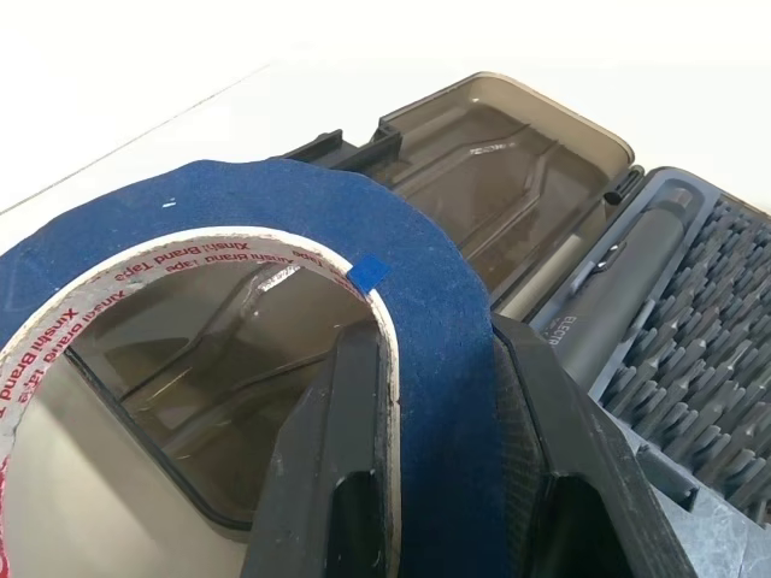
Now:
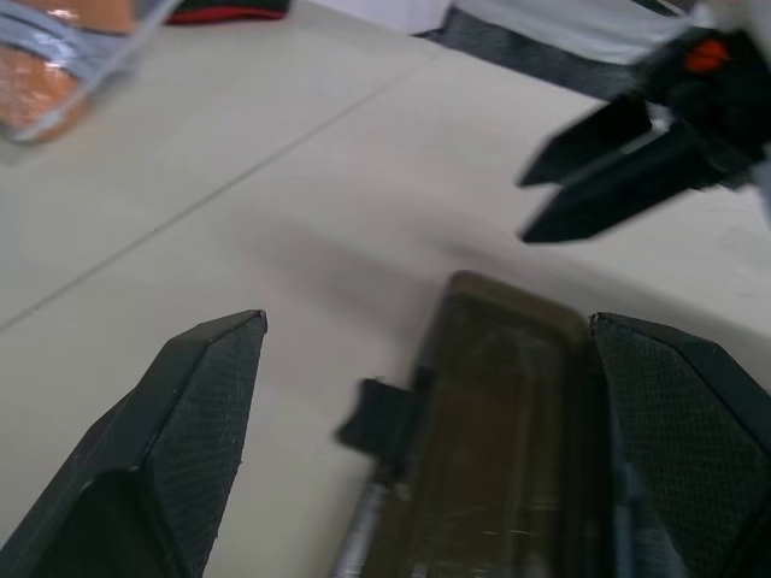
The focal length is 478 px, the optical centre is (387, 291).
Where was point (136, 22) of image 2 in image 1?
out of view
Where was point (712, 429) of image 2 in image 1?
on the gripper
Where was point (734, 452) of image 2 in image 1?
on the gripper
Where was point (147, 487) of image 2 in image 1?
on the gripper
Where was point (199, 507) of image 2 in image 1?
on the gripper
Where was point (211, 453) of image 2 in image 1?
on the gripper
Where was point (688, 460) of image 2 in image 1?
on the gripper
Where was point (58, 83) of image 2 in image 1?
out of view
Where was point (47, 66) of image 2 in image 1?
out of view
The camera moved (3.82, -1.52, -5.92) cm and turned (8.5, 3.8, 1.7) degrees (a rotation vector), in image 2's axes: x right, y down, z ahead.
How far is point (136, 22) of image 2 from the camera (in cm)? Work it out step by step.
Match in image 1: out of view, so can't triangulate
Depth by eye: about 35.5 cm
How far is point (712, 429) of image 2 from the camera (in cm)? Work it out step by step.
Match in image 1: it moves with the camera, so can't triangulate
Depth by eye: about 6.5 cm
